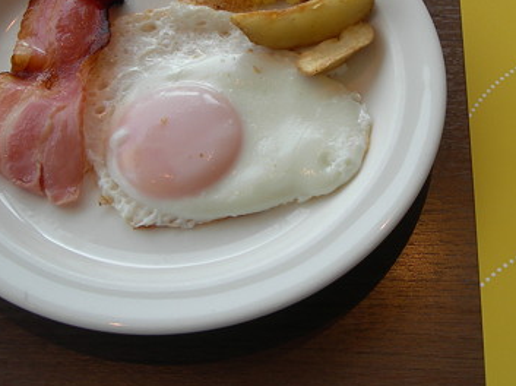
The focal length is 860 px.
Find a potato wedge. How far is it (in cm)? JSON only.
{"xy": [309, 18], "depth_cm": 36.9}
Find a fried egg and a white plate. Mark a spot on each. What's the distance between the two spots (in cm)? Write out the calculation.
Fried egg: at (211, 123), depth ~ 35.9 cm
White plate: at (92, 234), depth ~ 33.7 cm
Offset in the image plane ~ 6.1 cm
Depth offset = 35.9 - 33.7 = 2.2 cm
Distance = sqrt(offset in the image plane**2 + depth offset**2) = sqrt(6.1**2 + 2.2**2) = 6.5 cm
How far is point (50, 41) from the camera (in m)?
0.370
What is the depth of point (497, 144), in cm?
37.5
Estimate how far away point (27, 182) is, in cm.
34.1
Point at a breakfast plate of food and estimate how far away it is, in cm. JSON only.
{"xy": [167, 107], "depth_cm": 36.1}
